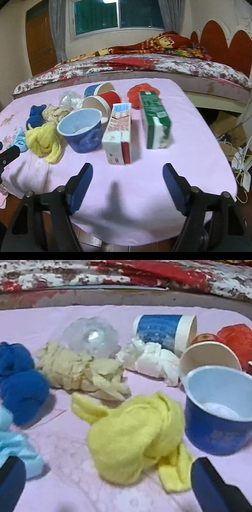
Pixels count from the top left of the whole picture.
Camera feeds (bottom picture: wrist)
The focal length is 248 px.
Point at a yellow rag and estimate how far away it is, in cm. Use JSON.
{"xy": [137, 438], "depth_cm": 15.7}
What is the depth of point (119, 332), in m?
0.422
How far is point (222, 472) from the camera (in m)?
0.191
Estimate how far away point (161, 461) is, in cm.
19.2
